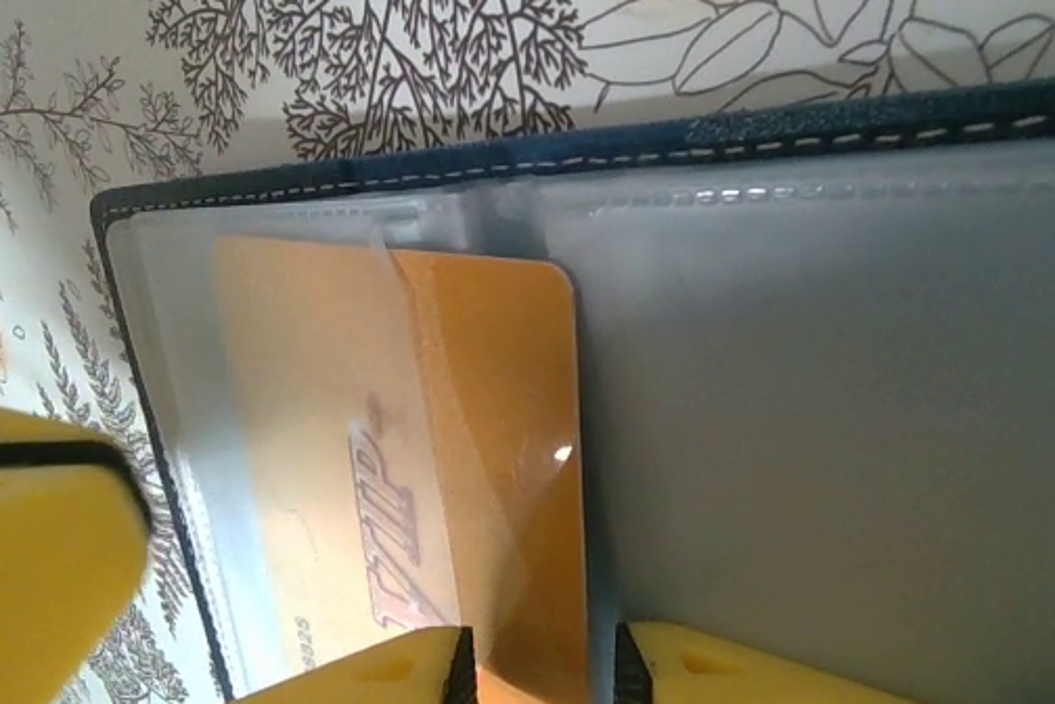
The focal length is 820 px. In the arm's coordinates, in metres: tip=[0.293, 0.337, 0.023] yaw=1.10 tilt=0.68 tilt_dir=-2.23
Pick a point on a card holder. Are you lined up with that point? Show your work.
Card holder: at (892, 334)
Where the gripper would land, going straight down: (548, 660)
Offset right in the picture ≈ 0.033 m
Offset up in the picture ≈ 0.044 m
Picture right, in the arm's axes = (cos(yaw), sin(yaw)) = (cos(1.10), sin(1.10)) = (0.454, 0.891)
Picture up, in the arm's axes = (-sin(yaw), cos(yaw)) = (-0.891, 0.454)
Move = offset right * picture right + offset up * picture up = 0.033 * (0.454, 0.891) + 0.044 * (-0.891, 0.454) = (-0.024, 0.049) m
New position = tip + move = (0.293, 0.337) + (-0.024, 0.049) = (0.269, 0.386) m
Distance to move = sqrt((-0.024)^2 + 0.049^2) = 0.055 m
Lined up (within 0.02 m)? 0.055 >= 0.02, so no
